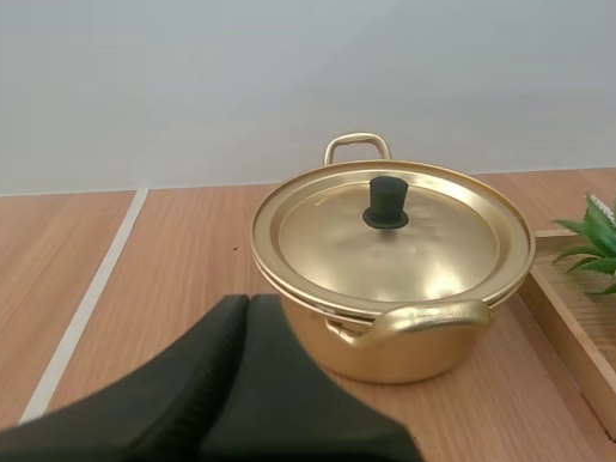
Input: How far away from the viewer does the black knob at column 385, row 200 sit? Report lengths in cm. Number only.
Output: 27.3
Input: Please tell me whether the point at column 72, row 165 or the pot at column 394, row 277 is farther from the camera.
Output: point at column 72, row 165
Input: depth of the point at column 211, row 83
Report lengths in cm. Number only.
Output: 43.7
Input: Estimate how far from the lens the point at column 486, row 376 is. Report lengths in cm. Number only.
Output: 28.2
